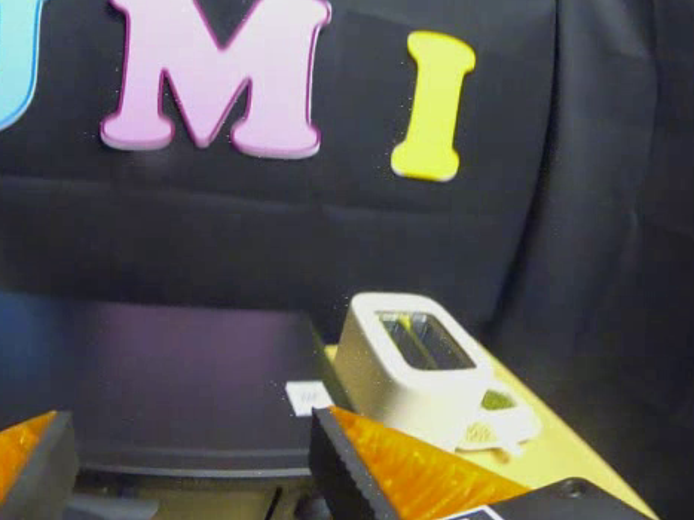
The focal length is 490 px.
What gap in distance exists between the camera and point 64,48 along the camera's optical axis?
593mm

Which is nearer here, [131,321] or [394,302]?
[131,321]

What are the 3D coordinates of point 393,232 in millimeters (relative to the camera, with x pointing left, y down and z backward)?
(-94, -61, -975)

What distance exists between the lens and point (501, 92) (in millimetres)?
1003

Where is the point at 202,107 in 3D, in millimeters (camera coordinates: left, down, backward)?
(224, -286, -731)

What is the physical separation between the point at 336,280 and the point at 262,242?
0.180 m

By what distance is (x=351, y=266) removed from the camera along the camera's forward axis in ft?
3.137

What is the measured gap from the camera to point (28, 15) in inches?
21.41

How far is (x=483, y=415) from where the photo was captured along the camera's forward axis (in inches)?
23.29

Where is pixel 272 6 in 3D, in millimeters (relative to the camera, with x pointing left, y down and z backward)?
(96, -493, -724)

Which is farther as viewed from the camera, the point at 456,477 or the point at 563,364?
the point at 563,364

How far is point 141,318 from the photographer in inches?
15.15

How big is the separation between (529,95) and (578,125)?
0.477ft

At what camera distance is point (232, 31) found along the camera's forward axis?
2.329ft

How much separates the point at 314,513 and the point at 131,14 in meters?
0.788

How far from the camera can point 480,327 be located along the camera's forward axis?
1.206m

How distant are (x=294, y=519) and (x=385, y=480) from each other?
20.5 centimetres

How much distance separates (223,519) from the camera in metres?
0.254

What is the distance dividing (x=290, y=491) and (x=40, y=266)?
663 millimetres

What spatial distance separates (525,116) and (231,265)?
775 mm

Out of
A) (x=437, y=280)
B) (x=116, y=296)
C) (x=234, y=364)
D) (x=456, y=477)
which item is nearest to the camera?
(x=456, y=477)

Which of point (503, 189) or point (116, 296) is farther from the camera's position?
point (503, 189)

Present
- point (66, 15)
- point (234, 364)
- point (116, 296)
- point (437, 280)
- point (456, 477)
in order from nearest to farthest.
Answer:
point (456, 477), point (234, 364), point (66, 15), point (116, 296), point (437, 280)
